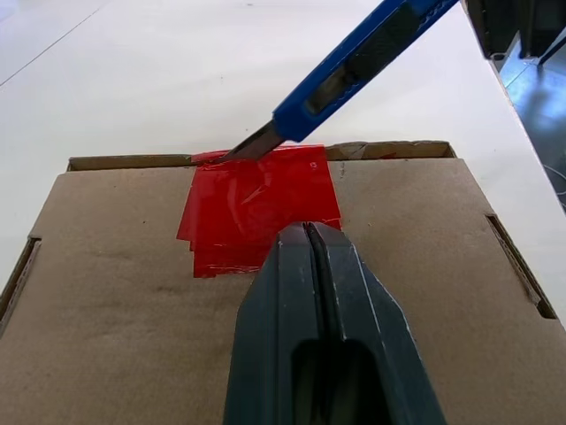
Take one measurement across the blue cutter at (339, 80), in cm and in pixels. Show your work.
Physical size ≈ 1.4 cm
Opposite edges: (322, 61), (353, 95)
Size in pixels = √((353 − 322)² + (95 − 61)²) = 46 px
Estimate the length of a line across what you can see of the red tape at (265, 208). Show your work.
Physical size ≈ 5.2 cm
Opposite edges: (179, 229), (333, 193)
Size in pixels = √((333 − 179)² + (229 − 193)²) = 158 px
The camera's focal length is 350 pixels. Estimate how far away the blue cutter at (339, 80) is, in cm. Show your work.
Distance = focal length × physical size ÷ size in pixels = 350 × 1.4 ÷ 46 = 10.7 cm
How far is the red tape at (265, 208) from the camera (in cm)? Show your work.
Distance = focal length × physical size ÷ size in pixels = 350 × 5.2 ÷ 158 = 11.5 cm
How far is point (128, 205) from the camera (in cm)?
11.6
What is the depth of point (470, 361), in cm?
8.4
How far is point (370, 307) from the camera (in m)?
0.06
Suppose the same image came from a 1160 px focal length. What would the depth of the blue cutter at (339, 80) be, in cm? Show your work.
Distance = focal length × physical size ÷ size in pixels = 1160 × 1.4 ÷ 46 = 35.3 cm
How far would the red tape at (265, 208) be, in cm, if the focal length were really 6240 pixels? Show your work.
Distance = focal length × physical size ÷ size in pixels = 6240 × 5.2 ÷ 158 = 205.4 cm
